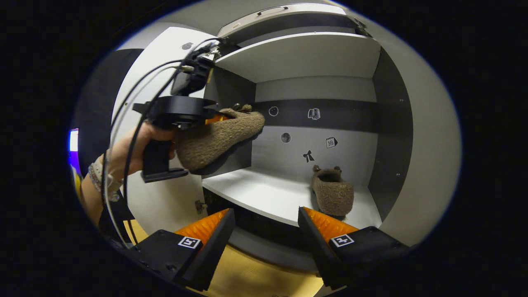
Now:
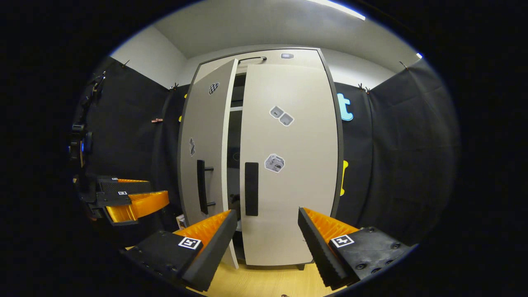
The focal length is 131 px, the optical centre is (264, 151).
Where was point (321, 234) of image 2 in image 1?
on the gripper
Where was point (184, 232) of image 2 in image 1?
on the gripper
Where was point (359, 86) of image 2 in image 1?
out of view
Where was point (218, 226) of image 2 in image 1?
on the gripper
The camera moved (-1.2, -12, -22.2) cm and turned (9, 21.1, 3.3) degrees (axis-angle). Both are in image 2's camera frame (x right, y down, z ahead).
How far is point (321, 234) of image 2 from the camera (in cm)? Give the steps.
In image 1: it moves with the camera, so can't triangulate
Estimated depth: about 7.9 cm
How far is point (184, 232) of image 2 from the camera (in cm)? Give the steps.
In image 1: it moves with the camera, so can't triangulate
Estimated depth: about 7.6 cm
